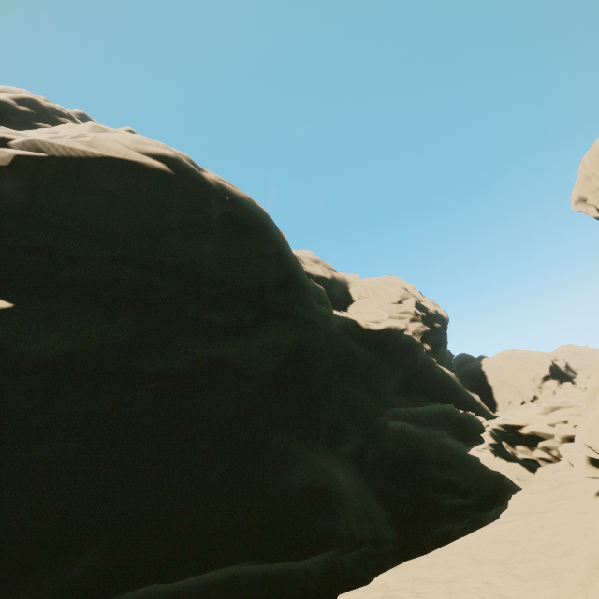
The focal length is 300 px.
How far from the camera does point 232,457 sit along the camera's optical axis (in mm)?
17688

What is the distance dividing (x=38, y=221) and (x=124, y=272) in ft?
16.0

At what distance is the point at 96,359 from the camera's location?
15891mm

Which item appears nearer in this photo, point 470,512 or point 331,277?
point 470,512

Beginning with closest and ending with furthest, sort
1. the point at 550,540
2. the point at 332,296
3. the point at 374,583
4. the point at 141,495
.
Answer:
the point at 550,540
the point at 374,583
the point at 141,495
the point at 332,296

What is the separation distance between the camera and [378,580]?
653 centimetres

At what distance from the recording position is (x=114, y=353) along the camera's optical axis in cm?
1658

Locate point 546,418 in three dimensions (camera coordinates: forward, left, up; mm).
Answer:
(14086, -11599, -5612)

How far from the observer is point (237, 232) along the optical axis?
87.8ft

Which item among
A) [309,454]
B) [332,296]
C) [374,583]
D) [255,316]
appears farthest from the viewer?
[332,296]

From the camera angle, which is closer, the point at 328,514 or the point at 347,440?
the point at 328,514

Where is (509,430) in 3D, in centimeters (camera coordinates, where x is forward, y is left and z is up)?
(1541, -1081, -672)

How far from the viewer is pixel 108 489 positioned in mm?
13742

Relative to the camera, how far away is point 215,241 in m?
25.5

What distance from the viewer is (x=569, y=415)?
13.3m

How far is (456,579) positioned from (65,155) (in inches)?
966

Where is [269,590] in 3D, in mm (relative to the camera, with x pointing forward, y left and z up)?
(16812, 1708, -16313)

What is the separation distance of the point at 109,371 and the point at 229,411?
25.2ft

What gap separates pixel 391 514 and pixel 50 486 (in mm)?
21573

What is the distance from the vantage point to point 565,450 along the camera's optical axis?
1132 centimetres

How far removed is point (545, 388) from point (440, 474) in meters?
40.3

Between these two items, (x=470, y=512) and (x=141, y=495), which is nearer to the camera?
(x=141, y=495)

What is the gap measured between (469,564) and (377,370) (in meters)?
31.0
